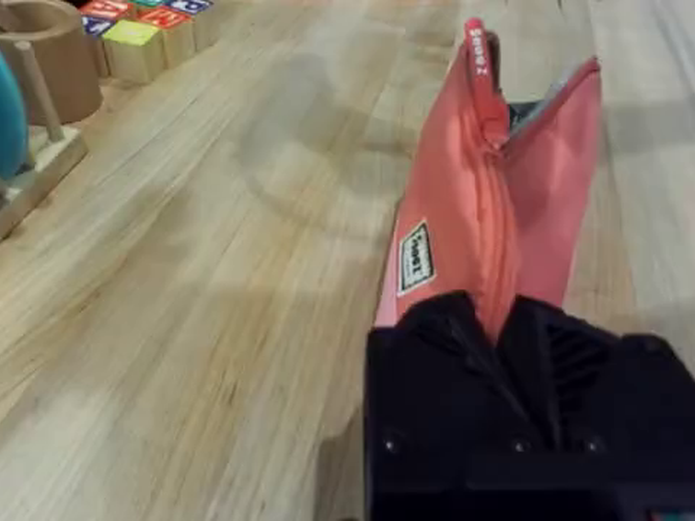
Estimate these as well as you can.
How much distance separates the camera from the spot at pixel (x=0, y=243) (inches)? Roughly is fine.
11 inches.
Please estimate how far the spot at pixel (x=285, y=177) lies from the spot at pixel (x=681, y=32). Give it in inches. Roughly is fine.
20 inches.
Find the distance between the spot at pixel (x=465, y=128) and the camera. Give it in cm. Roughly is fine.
22 centimetres.
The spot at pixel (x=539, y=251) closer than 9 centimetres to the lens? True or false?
False.
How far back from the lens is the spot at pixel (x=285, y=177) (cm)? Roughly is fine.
34 centimetres.
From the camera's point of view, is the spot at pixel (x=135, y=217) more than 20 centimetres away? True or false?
True.
